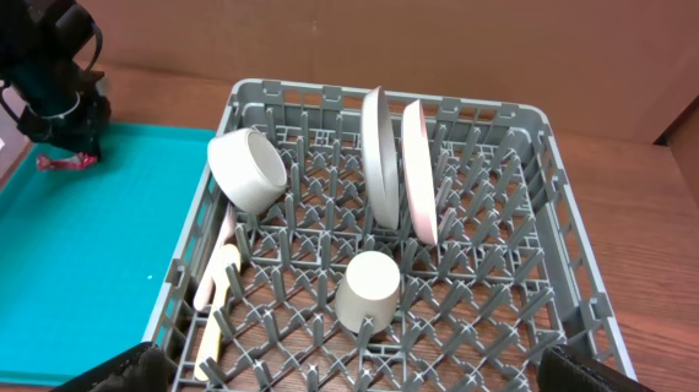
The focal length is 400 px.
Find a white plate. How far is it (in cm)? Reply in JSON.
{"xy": [378, 148], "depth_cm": 42.9}
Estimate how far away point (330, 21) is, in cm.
65.2
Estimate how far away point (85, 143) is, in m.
0.56
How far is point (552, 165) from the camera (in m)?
0.57
